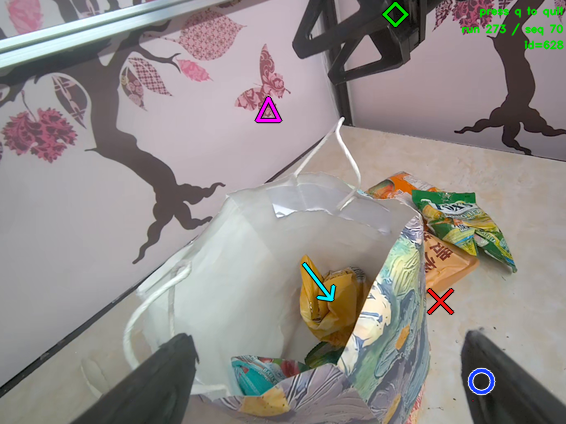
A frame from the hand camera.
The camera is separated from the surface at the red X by 15 in.
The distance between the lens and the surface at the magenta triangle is 31 in.
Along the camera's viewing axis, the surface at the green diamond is 8 in out.
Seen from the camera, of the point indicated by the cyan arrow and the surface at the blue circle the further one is the point indicated by the cyan arrow.
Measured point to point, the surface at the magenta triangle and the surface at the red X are 24 in apart.
